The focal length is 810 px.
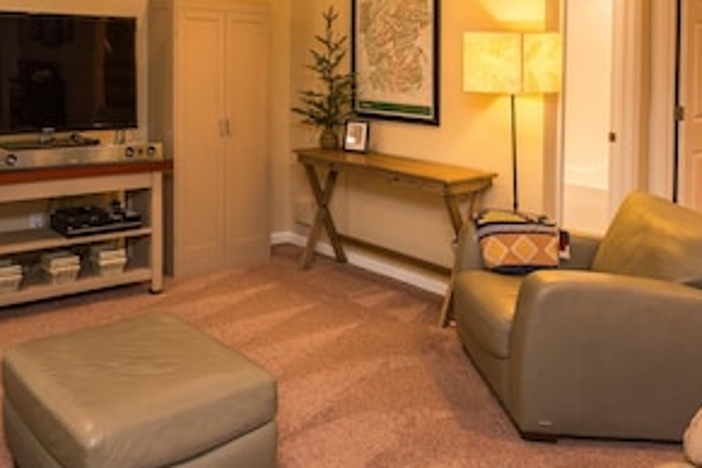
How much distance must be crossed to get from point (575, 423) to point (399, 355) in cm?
103

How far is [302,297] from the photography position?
4861 millimetres

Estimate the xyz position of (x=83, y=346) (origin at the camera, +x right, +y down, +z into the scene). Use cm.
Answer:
(-88, 37, 258)

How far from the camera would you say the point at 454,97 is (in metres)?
5.00

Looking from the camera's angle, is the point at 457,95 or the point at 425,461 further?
the point at 457,95

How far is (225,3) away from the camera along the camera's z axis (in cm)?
517

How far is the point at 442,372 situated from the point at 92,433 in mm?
2034

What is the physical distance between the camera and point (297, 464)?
286 cm

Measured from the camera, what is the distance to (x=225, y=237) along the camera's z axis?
5420mm

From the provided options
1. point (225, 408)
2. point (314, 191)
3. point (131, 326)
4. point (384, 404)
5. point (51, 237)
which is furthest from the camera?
point (314, 191)

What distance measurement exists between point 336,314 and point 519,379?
5.32ft

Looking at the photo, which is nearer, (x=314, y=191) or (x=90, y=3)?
(x=90, y=3)

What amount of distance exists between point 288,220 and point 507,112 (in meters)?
2.06

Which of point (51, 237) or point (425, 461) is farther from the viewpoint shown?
point (51, 237)

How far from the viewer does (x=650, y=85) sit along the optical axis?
5300 mm

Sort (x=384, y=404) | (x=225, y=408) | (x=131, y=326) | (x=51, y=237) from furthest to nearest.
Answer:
(x=51, y=237), (x=384, y=404), (x=131, y=326), (x=225, y=408)

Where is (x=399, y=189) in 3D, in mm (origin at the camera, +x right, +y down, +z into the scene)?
(290, -293, 5442)

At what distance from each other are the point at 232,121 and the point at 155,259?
1.15m

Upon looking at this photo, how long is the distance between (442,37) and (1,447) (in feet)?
11.3

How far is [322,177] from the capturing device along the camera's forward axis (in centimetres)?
581

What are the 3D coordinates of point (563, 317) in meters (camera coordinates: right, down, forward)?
(0.72, 0.29, 3.05)

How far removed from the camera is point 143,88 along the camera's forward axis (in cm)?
513

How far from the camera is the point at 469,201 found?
491cm
